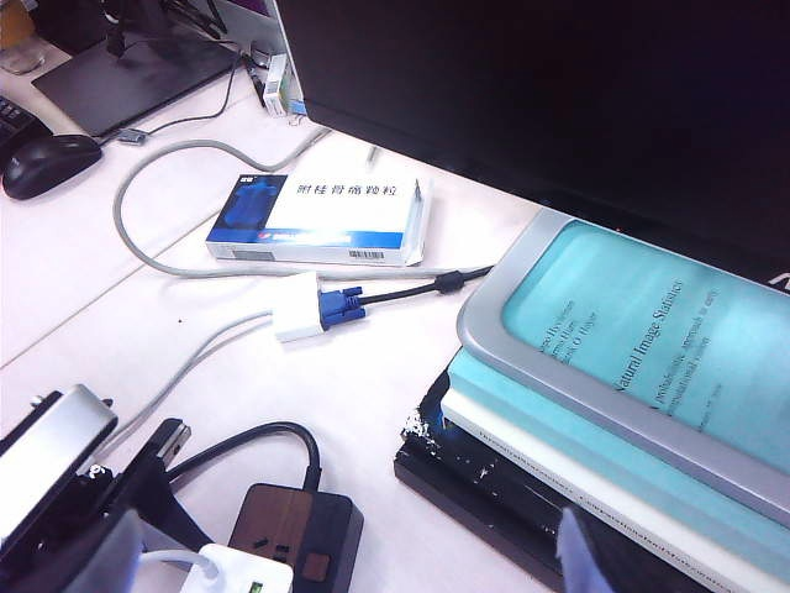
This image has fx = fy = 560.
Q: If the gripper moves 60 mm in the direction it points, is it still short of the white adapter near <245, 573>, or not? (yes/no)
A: Yes.
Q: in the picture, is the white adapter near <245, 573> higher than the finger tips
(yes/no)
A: No.
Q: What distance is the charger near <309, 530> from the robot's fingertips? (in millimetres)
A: Roughly 273 mm.
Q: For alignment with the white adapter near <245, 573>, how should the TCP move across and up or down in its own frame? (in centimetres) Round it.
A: Left by 6 cm, down by 16 cm.
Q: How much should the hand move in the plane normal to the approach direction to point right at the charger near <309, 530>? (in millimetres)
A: Left by 51 mm, down by 220 mm.
